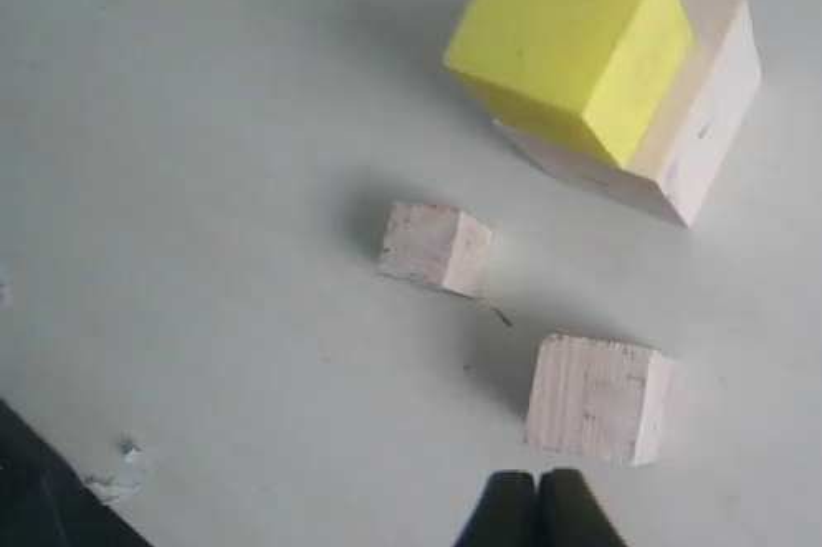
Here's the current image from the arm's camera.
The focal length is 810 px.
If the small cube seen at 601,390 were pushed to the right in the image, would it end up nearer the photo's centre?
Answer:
no
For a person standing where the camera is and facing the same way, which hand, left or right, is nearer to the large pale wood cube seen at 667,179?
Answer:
right
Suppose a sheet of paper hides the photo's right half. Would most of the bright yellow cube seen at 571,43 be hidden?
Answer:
yes
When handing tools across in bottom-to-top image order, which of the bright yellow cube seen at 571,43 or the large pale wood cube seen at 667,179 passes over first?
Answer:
the large pale wood cube
